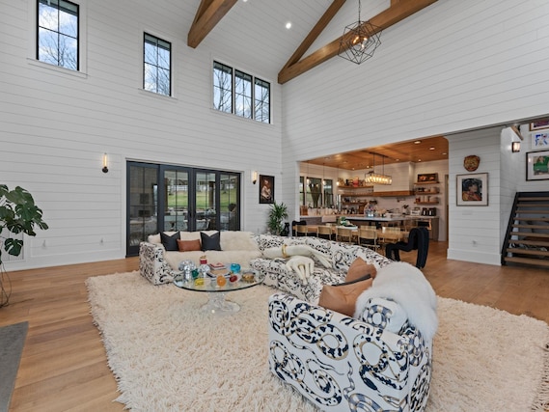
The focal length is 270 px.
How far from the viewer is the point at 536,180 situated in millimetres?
7203

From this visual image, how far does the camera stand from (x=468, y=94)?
16.6 ft

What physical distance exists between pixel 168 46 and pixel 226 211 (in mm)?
4446

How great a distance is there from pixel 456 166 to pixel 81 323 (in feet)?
25.0

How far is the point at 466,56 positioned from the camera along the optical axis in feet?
16.7

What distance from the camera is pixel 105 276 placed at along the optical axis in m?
4.22

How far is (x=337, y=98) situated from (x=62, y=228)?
6.96m

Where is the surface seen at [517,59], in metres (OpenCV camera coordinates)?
(3.93, -2.38, 4.57)

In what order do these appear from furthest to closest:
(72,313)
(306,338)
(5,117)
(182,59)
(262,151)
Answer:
(262,151) → (182,59) → (5,117) → (72,313) → (306,338)

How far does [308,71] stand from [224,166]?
379cm

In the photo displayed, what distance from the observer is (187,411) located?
154 cm

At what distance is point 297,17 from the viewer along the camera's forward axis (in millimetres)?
7270

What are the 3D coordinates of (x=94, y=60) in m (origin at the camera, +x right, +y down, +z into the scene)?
(-3.74, -3.02, 5.38)

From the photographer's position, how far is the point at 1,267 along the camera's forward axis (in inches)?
173

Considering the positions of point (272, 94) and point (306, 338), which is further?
point (272, 94)

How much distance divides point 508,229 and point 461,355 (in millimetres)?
5385

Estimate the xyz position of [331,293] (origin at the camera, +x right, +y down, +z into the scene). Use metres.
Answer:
(0.36, 0.57, 1.76)

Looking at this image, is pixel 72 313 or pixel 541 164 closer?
pixel 72 313

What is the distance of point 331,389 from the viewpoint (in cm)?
156

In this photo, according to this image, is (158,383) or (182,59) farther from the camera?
(182,59)

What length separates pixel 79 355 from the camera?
2.14m

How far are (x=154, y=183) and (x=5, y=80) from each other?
121 inches

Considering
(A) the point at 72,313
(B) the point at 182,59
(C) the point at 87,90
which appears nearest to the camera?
(A) the point at 72,313
